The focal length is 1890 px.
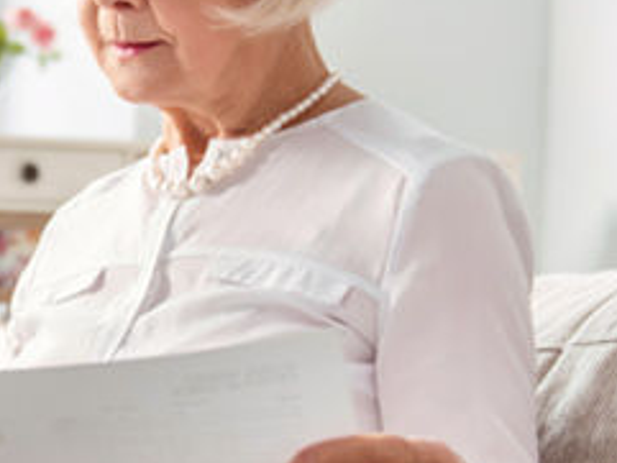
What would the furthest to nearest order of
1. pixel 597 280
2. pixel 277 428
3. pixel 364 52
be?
pixel 364 52 → pixel 597 280 → pixel 277 428

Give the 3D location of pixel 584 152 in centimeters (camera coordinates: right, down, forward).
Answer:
(51, -15, 358)

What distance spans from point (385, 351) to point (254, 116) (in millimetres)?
294

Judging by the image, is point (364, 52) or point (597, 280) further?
point (364, 52)

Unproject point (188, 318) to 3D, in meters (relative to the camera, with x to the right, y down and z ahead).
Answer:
(-0.09, 0.07, 1.42)

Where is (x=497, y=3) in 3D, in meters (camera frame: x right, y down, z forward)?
(0.36, -0.44, 3.71)

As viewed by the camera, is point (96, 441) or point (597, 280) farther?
point (597, 280)

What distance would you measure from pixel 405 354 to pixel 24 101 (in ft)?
9.04

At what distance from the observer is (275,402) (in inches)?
37.1

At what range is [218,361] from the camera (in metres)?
0.92

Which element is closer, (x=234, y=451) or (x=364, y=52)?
(x=234, y=451)

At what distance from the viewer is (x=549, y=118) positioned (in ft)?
12.2

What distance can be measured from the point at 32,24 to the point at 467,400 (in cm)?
241

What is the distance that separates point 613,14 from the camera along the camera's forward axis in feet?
11.5

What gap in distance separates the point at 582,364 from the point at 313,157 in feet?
0.89

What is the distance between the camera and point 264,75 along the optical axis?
1.52 metres

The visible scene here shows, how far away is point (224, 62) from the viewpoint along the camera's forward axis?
4.92 ft

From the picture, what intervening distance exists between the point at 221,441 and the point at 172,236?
538mm

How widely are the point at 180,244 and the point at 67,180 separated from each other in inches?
74.4

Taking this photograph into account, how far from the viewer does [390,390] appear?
4.28 ft

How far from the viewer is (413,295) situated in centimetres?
132

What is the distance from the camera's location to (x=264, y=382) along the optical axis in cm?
93

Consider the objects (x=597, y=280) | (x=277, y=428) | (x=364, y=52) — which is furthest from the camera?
(x=364, y=52)
